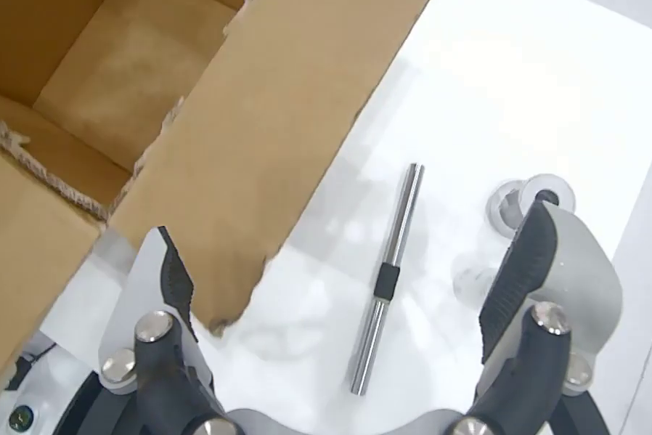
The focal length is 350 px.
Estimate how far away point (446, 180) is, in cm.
34.7
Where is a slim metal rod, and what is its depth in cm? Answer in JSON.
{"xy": [372, 325], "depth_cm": 32.8}
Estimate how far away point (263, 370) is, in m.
0.34
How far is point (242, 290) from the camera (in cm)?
18.4
